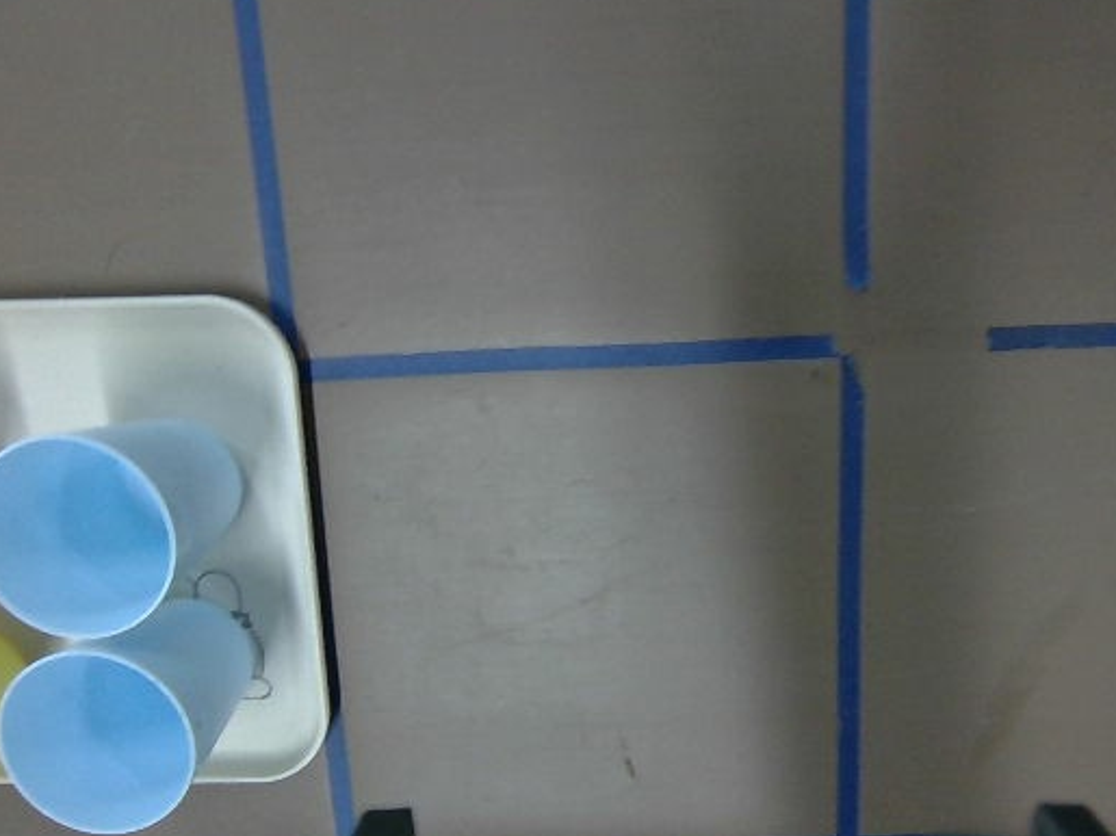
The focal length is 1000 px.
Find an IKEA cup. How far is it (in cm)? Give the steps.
Position in the image: (109, 724)
Edges: (98, 640), (173, 806)
Span in the image = sqrt((173 - 98)^2 + (806 - 640)^2) = 182 px
Real span ≈ 7.1 cm
Depth = focal length * real span / span in the image = 1000 * 7.1 / 182 = 39.0 cm
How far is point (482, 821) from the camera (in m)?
0.479
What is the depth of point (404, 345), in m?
0.426
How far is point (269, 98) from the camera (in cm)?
40.3
